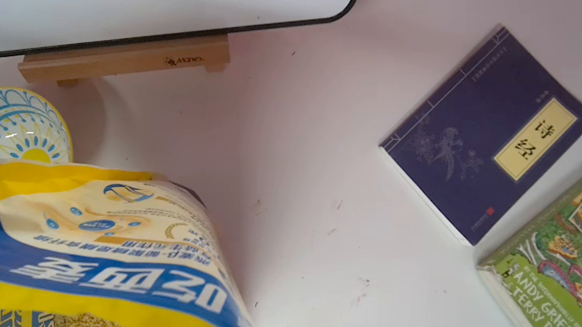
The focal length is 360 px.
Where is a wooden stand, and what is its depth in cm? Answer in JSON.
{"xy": [69, 66], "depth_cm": 32.9}
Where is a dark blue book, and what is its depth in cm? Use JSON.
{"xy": [498, 122], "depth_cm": 38.0}
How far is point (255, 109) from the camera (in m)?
0.386
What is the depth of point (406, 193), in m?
0.380
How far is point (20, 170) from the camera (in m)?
0.146
